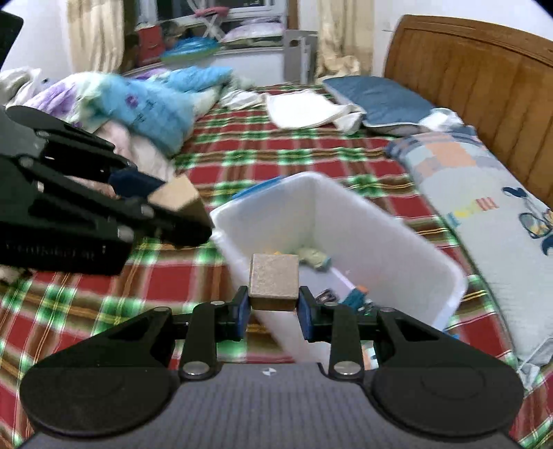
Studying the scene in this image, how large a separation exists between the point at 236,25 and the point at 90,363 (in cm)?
261.3

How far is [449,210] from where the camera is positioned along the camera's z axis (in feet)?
1.526

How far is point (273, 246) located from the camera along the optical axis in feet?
1.332

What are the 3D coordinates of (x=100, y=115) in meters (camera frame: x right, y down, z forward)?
(-0.394, -0.266, 0.441)

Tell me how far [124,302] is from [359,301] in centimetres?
37.1

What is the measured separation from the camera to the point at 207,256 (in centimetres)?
44.0

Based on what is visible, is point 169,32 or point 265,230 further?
point 169,32

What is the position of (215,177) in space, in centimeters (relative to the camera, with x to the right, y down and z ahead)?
(-14.6, -13.7, 62.1)

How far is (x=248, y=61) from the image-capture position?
1.743 meters

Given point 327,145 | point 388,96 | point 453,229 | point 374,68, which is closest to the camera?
point 453,229

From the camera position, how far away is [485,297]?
12.85 inches

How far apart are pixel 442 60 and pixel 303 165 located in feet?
2.828

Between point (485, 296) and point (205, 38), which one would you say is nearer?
point (485, 296)

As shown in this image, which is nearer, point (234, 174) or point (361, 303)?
point (361, 303)

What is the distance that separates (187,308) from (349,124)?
75.3 cm

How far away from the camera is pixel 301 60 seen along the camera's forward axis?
1683 millimetres

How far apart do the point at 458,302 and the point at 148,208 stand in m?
0.263

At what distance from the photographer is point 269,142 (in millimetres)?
758

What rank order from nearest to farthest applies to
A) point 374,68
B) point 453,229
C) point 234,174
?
point 453,229, point 234,174, point 374,68

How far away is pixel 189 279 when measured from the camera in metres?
0.402

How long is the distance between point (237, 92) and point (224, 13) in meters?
1.483

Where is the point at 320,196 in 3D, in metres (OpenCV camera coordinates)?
(0.067, -0.053, 0.370)

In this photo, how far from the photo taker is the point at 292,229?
40.9 cm
